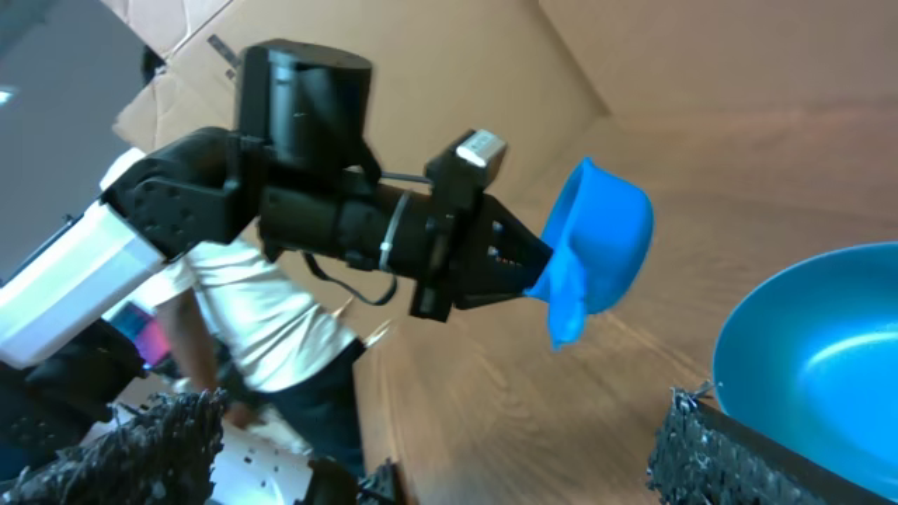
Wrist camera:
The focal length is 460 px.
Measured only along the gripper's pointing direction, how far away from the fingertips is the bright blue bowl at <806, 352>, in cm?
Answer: 20.0
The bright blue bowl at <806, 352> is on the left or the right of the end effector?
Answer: right
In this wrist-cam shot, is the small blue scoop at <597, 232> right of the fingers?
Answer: Yes.
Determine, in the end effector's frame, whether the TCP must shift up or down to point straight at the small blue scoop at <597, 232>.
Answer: down
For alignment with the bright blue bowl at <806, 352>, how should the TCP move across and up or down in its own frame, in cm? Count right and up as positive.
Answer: 26.4, -13.5
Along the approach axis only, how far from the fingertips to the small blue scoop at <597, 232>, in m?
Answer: 0.162
